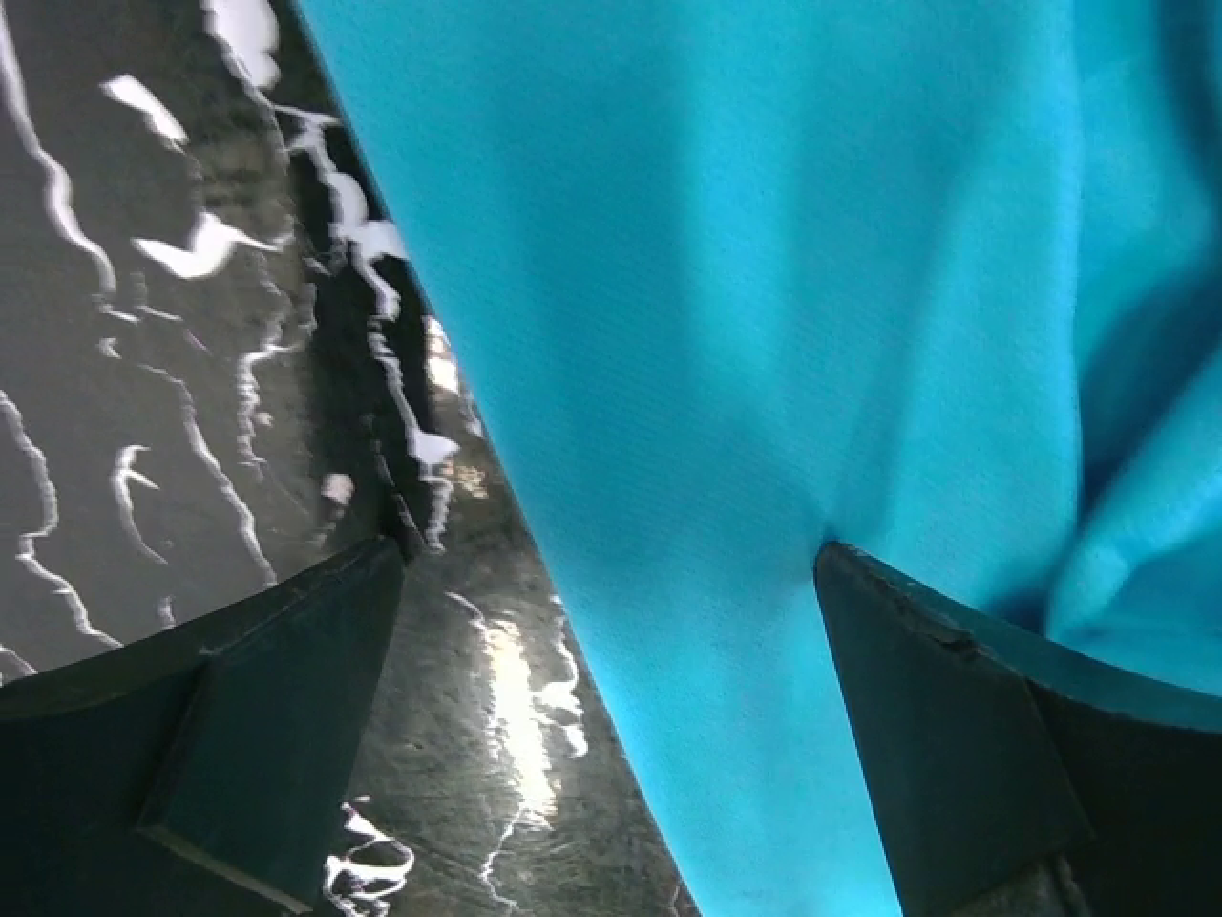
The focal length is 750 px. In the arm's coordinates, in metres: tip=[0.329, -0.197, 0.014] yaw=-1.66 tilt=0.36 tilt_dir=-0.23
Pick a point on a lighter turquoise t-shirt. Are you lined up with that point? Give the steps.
Lighter turquoise t-shirt: at (787, 276)
Where the gripper would land: (604, 562)
Error right in the picture: about 0.029 m
Error up in the picture: about 0.059 m
Picture right, in the arm's axes = (cos(yaw), sin(yaw)) = (cos(-1.66), sin(-1.66)) = (-0.089, -0.996)
Picture up, in the arm's axes = (-sin(yaw), cos(yaw)) = (0.996, -0.089)
Move = error right * picture right + error up * picture up = 0.029 * (-0.089, -0.996) + 0.059 * (0.996, -0.089) = (0.056, -0.034) m
Goal = tip + move = (0.329, -0.197) + (0.056, -0.034) = (0.385, -0.231) m
Length of the move = sqrt(0.056^2 + (-0.034)^2) = 0.066 m
Lined up (within 0.02 m)? 0.066 >= 0.02, so no
